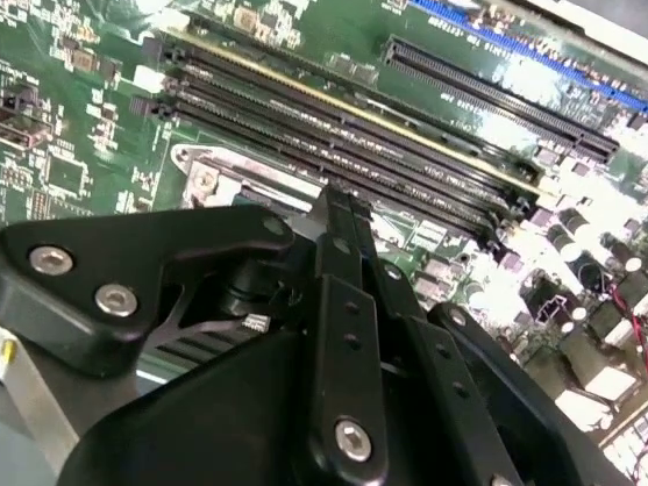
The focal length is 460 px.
how far away is the surface at [106, 48] from the camera in this shot
Roughly is fine. Spell it out.
seventeen centimetres
What's the range from the camera to the surface at [635, 413]? Roughly is fine. Spell it out.
nineteen centimetres
What's the camera's distance to the surface at [568, 321]? Roughly is fine. Spell it out.
twenty centimetres
From where this photo was taken, how far away is the surface at [240, 36]? Roughly is fine. Spell it out.
sixteen centimetres
What depth would a depth sensor at the camera report for the surface at [629, 61]? Roughly is fine. Spell it out.
ten centimetres
What's the straight distance from the surface at [293, 321] over to the surface at [635, 413]? Roughly is fine. Spell it out.
seventeen centimetres
the depth at the surface at [293, 321]? Roughly is fine. Spell it out.
ten centimetres
